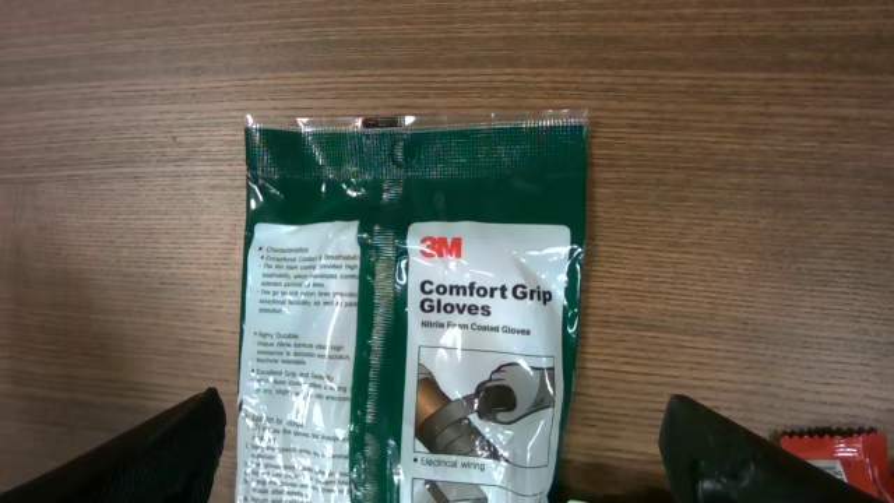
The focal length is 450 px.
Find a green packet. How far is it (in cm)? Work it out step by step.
Position in the image: (416, 215)
Endpoints: (243, 302), (578, 310)
Apparent span = sqrt((578 - 243)^2 + (310 - 302)^2) = 335 px
True span: about 13.7 cm
Depth = focal length * true span / apparent span = 450 * 13.7 / 335 = 18.4 cm
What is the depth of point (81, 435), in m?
0.209
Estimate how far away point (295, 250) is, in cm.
18.9
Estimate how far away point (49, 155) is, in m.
0.221
